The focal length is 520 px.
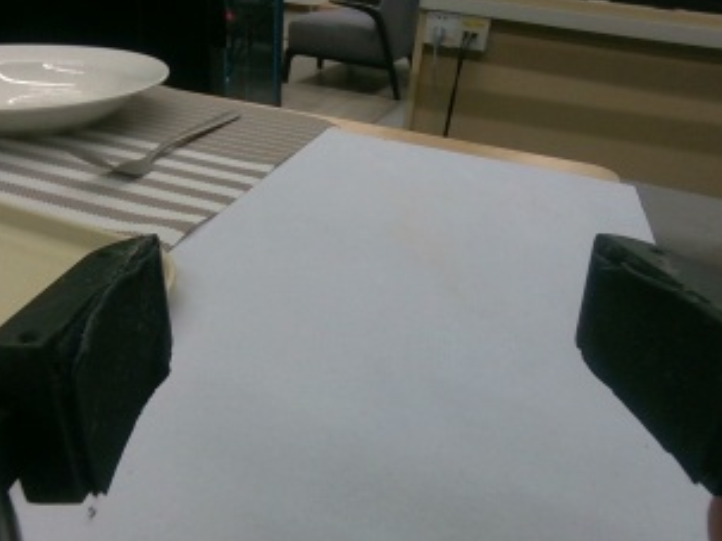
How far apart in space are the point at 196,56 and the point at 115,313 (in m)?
1.604

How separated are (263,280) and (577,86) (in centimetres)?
136.5

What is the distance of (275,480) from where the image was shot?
0.156 metres

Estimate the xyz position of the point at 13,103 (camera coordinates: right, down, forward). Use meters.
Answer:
(-0.290, -0.139, 0.417)

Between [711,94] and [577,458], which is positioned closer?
[577,458]

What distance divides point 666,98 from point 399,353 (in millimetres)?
1410

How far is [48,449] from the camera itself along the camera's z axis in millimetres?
66

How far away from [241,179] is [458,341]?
19.3 centimetres

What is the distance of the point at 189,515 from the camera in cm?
14.3

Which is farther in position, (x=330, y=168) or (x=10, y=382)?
(x=330, y=168)

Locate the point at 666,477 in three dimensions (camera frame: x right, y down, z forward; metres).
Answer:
(0.099, 0.068, 0.172)

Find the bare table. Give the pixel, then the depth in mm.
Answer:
(403, 299), 244 mm

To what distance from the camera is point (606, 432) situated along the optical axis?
186mm

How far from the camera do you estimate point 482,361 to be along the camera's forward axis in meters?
0.212

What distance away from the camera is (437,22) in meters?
1.411

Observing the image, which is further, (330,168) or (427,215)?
(330,168)

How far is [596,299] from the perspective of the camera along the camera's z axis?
3.77 inches

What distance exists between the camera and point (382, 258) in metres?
0.274
